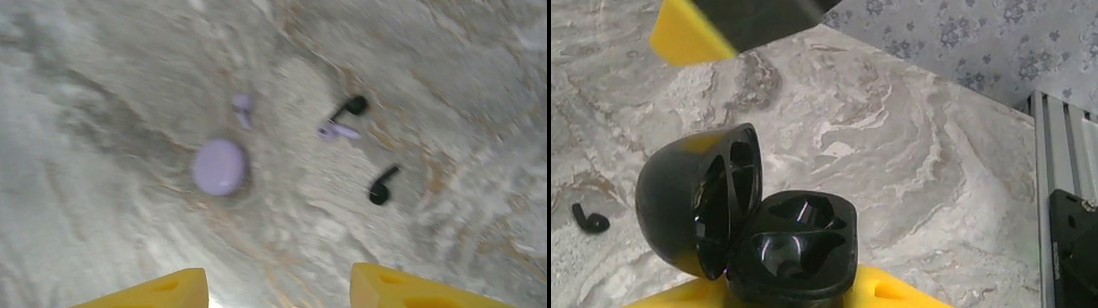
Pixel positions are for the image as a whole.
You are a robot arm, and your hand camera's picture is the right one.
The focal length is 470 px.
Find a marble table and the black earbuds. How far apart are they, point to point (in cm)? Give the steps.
Marble table: at (903, 148), depth ≈ 48.0 cm
Black earbuds: at (591, 220), depth ≈ 32.3 cm
Difference across the image ≈ 26.4 cm
Depth difference = 48.0 - 32.3 = 15.7 cm
Straight-line distance = √(difference across the image² + depth difference²) = √(26.4² + 15.7²) = 30.7 cm
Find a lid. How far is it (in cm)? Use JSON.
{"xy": [698, 214], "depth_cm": 6.7}
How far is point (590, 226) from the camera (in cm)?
32.2
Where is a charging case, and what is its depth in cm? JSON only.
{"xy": [792, 250], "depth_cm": 7.6}
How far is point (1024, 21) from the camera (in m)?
0.61
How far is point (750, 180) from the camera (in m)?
0.09
